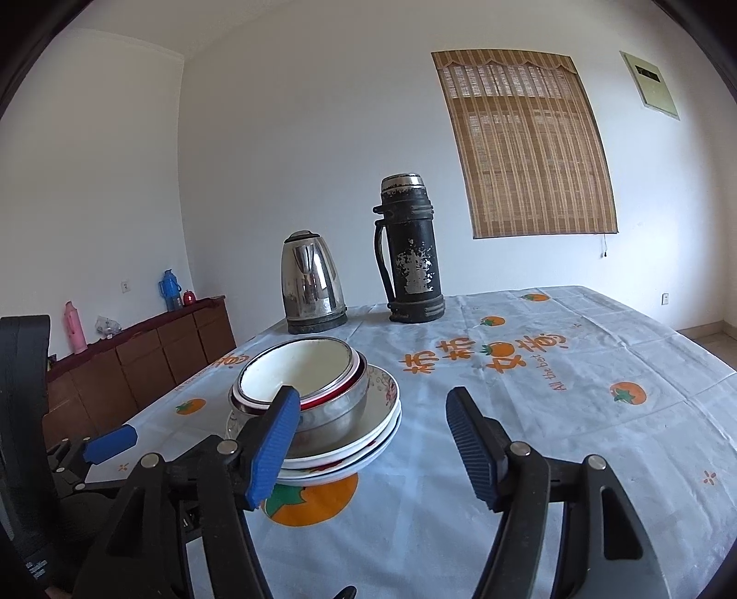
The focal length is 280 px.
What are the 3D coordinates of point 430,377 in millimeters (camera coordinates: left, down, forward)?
(-81, 82, 376)

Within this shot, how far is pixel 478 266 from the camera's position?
1802mm

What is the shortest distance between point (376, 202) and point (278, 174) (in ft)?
2.740

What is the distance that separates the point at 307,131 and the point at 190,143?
144.3cm

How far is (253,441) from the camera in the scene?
81 mm

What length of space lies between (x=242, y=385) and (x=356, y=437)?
4.27 inches

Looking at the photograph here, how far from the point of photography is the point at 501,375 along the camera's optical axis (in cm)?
34.2

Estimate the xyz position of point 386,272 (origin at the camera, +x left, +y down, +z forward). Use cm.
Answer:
(-3.6, -10.8, 67.3)

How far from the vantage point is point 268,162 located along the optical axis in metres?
1.926

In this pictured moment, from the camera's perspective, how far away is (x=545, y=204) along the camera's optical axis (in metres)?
1.577

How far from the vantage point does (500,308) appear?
0.626m

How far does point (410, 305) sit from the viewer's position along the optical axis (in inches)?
24.61

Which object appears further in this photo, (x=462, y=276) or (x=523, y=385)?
(x=462, y=276)

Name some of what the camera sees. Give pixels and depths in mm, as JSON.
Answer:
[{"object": "bowls", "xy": [300, 368], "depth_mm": 283}]

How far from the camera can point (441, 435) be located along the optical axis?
258 millimetres

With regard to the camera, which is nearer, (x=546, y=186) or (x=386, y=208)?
(x=386, y=208)

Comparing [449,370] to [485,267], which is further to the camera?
[485,267]

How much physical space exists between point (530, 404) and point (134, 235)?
2.833 metres
